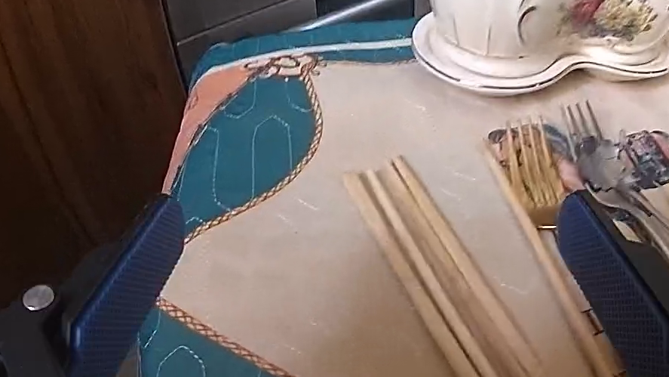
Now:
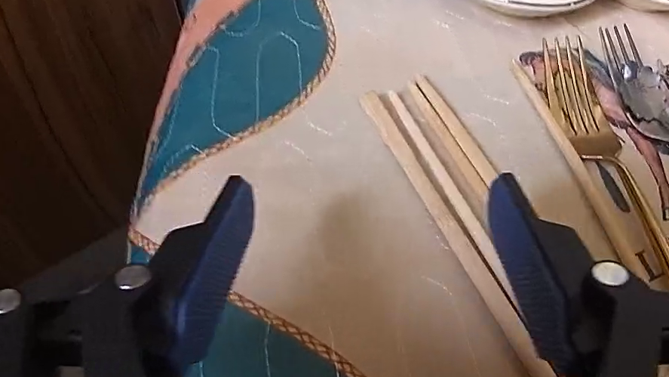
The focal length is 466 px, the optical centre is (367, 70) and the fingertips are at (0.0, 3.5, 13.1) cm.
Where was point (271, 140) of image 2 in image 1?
[264, 213]
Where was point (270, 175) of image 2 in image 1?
[263, 244]
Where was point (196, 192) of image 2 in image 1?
[197, 257]
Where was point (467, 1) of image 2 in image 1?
[442, 83]
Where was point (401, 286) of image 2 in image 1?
[372, 339]
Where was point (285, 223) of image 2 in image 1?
[275, 285]
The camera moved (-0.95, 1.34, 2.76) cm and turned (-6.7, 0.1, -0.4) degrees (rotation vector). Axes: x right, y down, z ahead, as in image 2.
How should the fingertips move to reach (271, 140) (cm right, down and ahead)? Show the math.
Match in image 1: (264, 213)
Lens distortion: too large to triangulate
Depth ≈ 17.8 cm
Right of the camera = (x − centre x) × depth ÷ focal length = (271 − 367) × 17.8 ÷ 466 = -3.7 cm
Down from the camera = (y − centre y) × depth ÷ focal length = (140 − 70) × 17.8 ÷ 466 = 2.7 cm
Offset = (right, down, depth) − fingertips = (-3.7, 2.7, 17.8) − (0.0, 3.5, 13.1) = (-3.7, -0.8, 4.7) cm
Between the fingers? no
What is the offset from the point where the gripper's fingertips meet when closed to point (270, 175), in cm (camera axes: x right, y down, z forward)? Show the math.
Match in image 1: (263, 244)
Lens distortion: too large to triangulate
Depth ≈ 16.5 cm
Right of the camera = (x − centre x) × depth ÷ focal length = (270 − 367) × 16.5 ÷ 466 = -3.4 cm
Down from the camera = (y − centre y) × depth ÷ focal length = (175 − 70) × 16.5 ÷ 466 = 3.7 cm
Offset = (right, down, depth) − fingertips = (-3.4, 3.7, 16.5) − (0.0, 3.5, 13.1) = (-3.4, 0.2, 3.4) cm
Between the fingers? no
